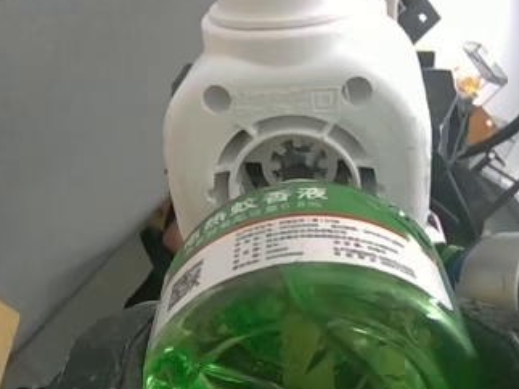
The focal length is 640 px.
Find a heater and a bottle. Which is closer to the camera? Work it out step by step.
Heater: at (294, 111), depth ≈ 11.2 cm
Bottle: at (307, 376), depth ≈ 8.0 cm
Depths: 8.0 < 11.2
Answer: bottle
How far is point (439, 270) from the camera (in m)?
0.085
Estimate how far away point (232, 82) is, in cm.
11.2
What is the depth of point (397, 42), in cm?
11.8
